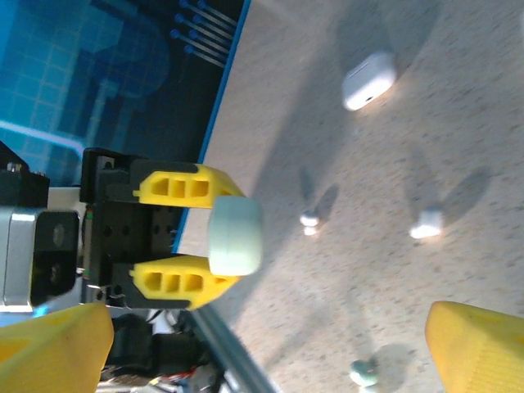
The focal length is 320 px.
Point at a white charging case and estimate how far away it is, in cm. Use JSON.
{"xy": [370, 79], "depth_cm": 30.3}
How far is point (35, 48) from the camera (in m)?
0.618
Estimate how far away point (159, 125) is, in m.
0.748
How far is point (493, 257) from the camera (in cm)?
19.9
